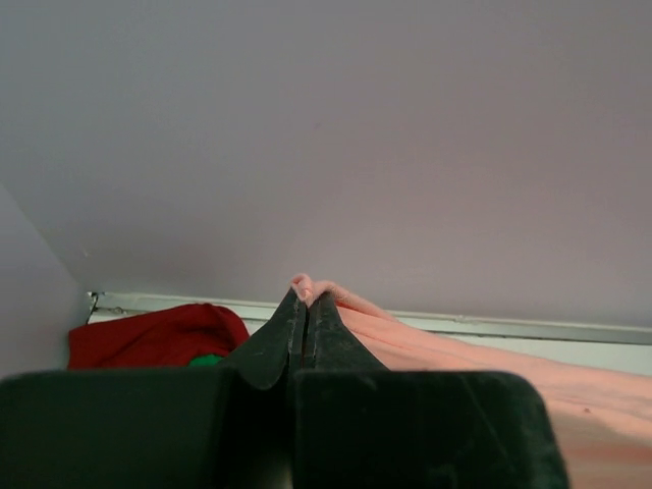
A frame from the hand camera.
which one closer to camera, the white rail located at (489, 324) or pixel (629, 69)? Between the white rail located at (489, 324) and pixel (629, 69), the one closer to the camera is pixel (629, 69).
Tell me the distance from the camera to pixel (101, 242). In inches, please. The range from the camera to pixel (101, 242) is 20.8 inches.
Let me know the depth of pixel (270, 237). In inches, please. The distance between the camera and pixel (270, 237) comes out to 20.2 inches.
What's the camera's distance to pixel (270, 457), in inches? Pixel (270, 457) appears at a camera distance of 2.4 inches.
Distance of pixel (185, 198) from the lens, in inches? From where the picture was taken, pixel (185, 198) is about 17.8 inches away.
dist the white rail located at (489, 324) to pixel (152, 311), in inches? The white rail located at (489, 324) and pixel (152, 311) are 22.0 inches apart.
